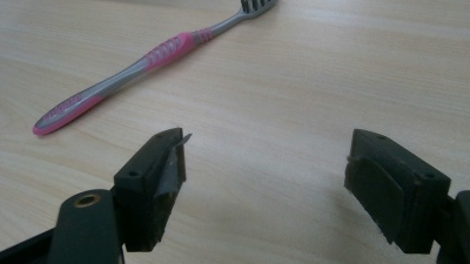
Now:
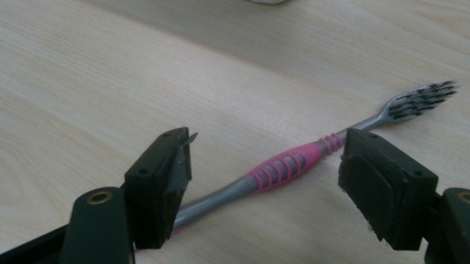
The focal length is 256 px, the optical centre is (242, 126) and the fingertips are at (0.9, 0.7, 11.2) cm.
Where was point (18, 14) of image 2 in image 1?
out of view
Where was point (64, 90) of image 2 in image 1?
[25, 45]
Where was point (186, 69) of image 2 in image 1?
[113, 17]
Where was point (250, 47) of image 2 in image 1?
out of view
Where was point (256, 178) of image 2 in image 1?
[149, 59]
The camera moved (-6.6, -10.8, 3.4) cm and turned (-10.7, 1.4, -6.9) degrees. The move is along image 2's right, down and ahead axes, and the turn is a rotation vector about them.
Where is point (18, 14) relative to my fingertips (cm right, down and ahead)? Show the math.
Match in image 1: out of view, so can't triangulate
Estimated depth ≈ 18.3 cm
Right of the camera ≈ -16.2 cm
Down from the camera ≈ -8.1 cm
From the fingertips = (right, down, depth) - fingertips = (-16.2, -8.1, 18.3) - (0.9, 0.7, 11.2) = (-17.1, -8.8, 7.1) cm
Between the fingers? no
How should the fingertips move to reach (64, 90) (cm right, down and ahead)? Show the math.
Match in image 1: (25, 45)
Lens distortion: small
With the camera's turn undone = (25, 45) rotated by (10.7, -1.4, 6.9) degrees = (8, -44)
Shift in y = -44 - 90 = -134 px
Pixels from centre = -44 - 126 = -170 px
Depth = (focal length × move down - pixels from centre × move ahead) / shift = (256 × (-10.8) - (-170) × 3.4) / (-134) = (-2764.8 - (-578)) / (-134) = -2186.8 / (-134) = 16.3 cm
Right of the camera ≈ -11.5 cm
Down from the camera ≈ -2.3 cm
From the fingertips = (right, down, depth) - fingertips = (-11.5, -2.3, 16.3) - (0.9, 0.7, 11.2) = (-12.4, -3.0, 5.1) cm
Between the fingers? no
